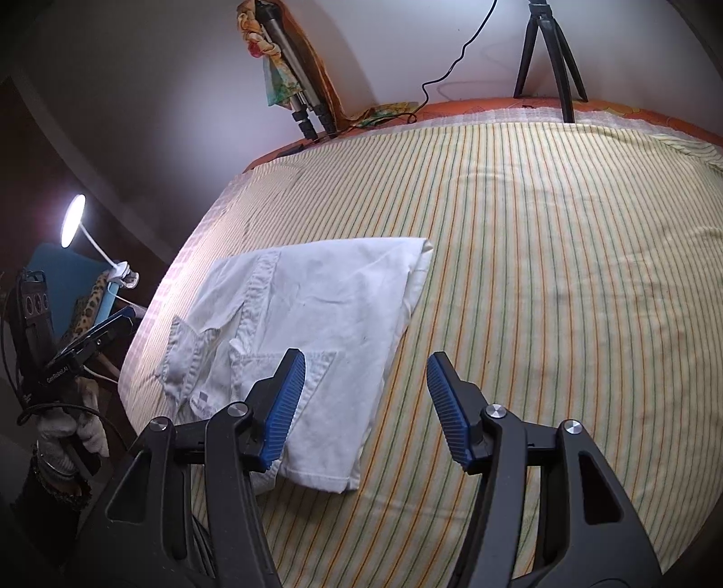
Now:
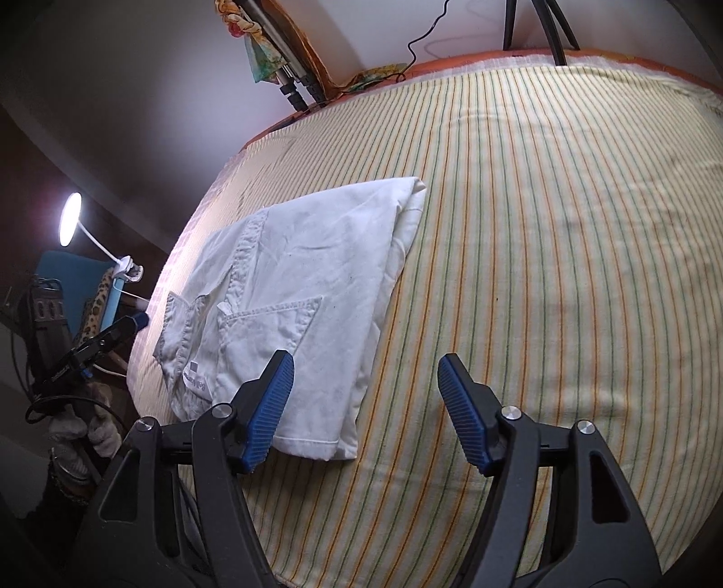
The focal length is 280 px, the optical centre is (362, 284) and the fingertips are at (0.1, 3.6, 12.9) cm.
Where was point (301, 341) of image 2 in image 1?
[317, 390]
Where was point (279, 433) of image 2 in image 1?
[294, 467]
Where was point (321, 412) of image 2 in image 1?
[335, 453]
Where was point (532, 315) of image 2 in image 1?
[517, 378]
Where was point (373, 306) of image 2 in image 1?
[383, 366]
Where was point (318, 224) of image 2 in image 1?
[332, 277]
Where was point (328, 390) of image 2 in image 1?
[342, 435]
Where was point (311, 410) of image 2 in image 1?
[325, 450]
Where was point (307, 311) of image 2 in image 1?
[321, 363]
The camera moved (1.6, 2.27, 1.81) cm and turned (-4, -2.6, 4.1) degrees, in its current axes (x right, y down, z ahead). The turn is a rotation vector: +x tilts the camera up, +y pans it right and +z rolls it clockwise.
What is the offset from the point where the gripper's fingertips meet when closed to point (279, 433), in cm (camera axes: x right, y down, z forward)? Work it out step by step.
Match in image 1: (294, 467)
Lens distortion: noticeable, but triangulation still works here
Without the rotation = (294, 467) rotated by (4, 2.6, -4.1) degrees = (322, 443)
Shift in x = 322 − 279 = 43 px
Pixels from centre = 322 − 362 = -40 px
Depth = (focal length × move right − pixels from centre × move ahead) / shift = (280 × 1.6 − (-40) × 1.81) / 43 = (448 − (-72.4)) / 43 = 520.4 / 43 = 12.1 cm
Right of the camera ≈ -4.1 cm
Down from the camera ≈ 7.5 cm
Offset = (right, down, depth) − fingertips = (-4.1, 7.5, 12.1) − (0.1, 3.6, 12.9) = (-4.2, 3.9, -0.8) cm
Would the fingertips close on that exact spot? no
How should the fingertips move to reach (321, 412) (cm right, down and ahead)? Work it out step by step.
Match in image 1: (335, 453)
Lens distortion: noticeable, but triangulation still works here
Without the rotation = (335, 453) rotated by (4, 2.6, -4.1) degrees = (360, 428)
Shift in x = 360 − 321 = 39 px
Pixels from centre = 360 − 362 = -2 px
Depth = (focal length × move right − pixels from centre × move ahead) / shift = (280 × 1.6 − (-2) × 1.81) / 39 = (448 − (-3.62)) / 39 = 451.62 / 39 = 11.6 cm
Right of the camera ≈ -1.8 cm
Down from the camera ≈ 5.8 cm
Offset = (right, down, depth) − fingertips = (-1.8, 5.8, 11.6) − (0.1, 3.6, 12.9) = (-1.9, 2.2, -1.3) cm
Would the fingertips close on that exact spot? maybe
